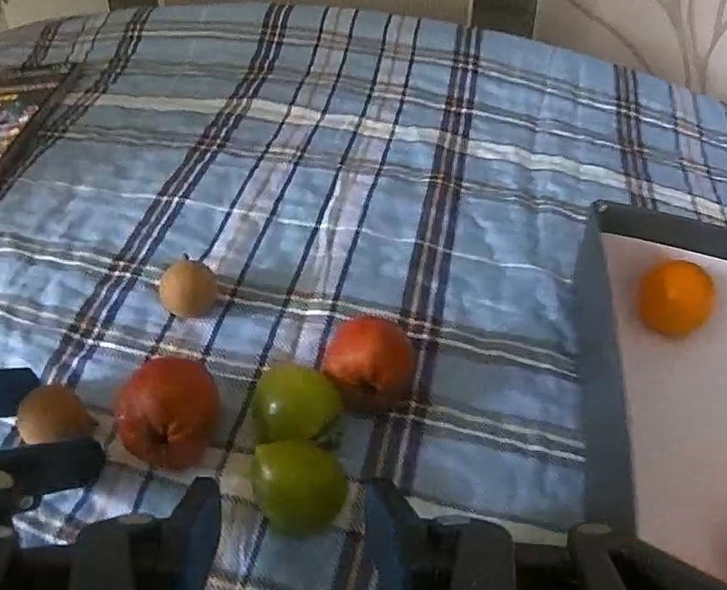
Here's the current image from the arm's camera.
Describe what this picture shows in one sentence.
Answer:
Red, green and brownish round fruits lie on a blue plaid cloth in front of dark gripper fingers, with an orange fruit in a grey-sided box on the right.
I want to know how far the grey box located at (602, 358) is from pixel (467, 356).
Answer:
roughly 6 centimeters
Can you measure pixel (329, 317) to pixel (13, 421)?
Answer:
Best guess: 13 centimeters.
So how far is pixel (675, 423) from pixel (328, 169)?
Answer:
About 21 centimeters, straight-line.
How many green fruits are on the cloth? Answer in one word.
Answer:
Two
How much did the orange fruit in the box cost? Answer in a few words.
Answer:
Can't tell from the photo.
